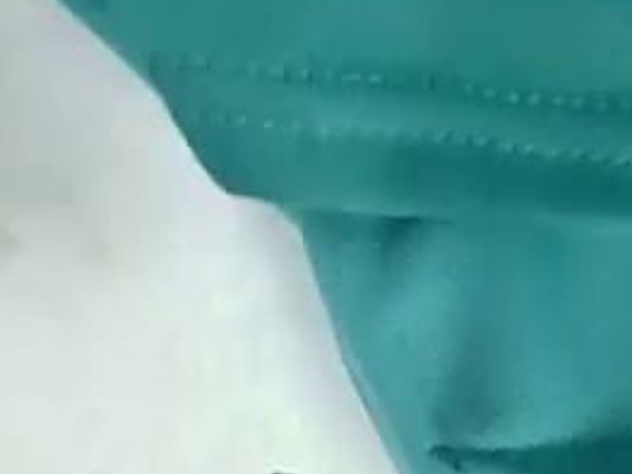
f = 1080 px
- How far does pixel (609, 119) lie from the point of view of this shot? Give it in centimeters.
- roughly 14 cm
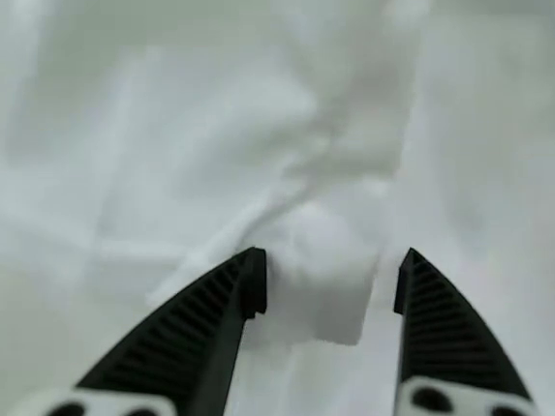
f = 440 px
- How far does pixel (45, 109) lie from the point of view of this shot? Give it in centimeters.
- roughly 15 cm
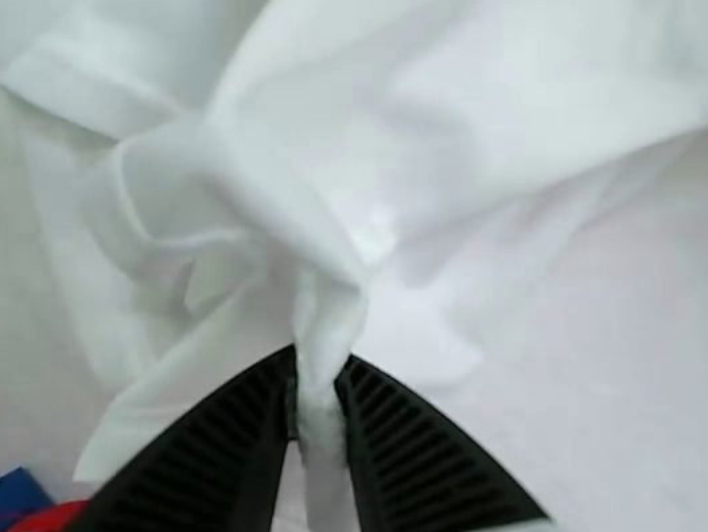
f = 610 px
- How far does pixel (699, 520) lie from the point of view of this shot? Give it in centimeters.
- roughly 16 cm
